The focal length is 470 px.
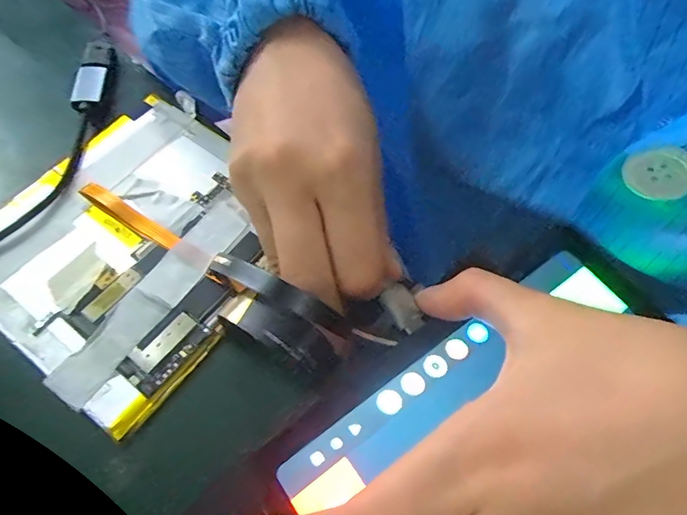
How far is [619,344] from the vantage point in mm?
123

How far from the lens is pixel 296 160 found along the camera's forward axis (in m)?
0.16

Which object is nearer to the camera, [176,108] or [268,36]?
[268,36]

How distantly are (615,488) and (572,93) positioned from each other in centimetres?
12.7

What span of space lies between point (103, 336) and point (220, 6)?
142mm

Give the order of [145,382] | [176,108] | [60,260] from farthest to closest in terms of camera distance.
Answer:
[176,108], [60,260], [145,382]

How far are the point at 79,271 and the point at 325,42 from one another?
14.3 cm

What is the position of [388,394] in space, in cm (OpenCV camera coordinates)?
(1.5, 4.6, 15.7)

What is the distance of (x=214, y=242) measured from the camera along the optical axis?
0.686 ft

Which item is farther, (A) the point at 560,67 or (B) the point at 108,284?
(B) the point at 108,284

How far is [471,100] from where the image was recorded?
0.20 metres

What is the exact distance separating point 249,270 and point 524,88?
4.86 inches

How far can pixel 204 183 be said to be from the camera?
0.23m

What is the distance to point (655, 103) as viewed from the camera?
0.14 m

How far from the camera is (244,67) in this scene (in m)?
0.19

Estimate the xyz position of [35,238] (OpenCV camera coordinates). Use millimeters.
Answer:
(-139, -9, 216)

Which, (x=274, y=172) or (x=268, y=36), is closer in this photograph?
(x=274, y=172)

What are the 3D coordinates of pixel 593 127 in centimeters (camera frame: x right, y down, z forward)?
(8.8, -4.6, 16.4)

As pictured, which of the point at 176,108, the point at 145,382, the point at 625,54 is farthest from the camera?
the point at 176,108

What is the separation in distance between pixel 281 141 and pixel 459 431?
0.11 meters

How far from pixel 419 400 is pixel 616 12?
0.13 m

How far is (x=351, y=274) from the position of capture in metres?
0.16

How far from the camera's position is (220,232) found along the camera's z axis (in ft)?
0.69
